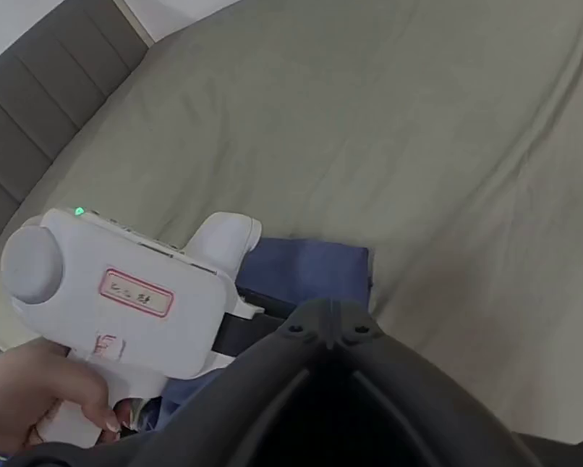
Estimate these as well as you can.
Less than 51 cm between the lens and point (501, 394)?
Yes
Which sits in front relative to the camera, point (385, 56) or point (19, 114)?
The closer one is point (385, 56).
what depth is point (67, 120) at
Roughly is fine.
Estimated at 116 cm.
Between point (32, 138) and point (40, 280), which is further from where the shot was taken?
The farther one is point (32, 138).
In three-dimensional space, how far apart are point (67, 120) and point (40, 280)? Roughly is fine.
That's roughly 122 cm.
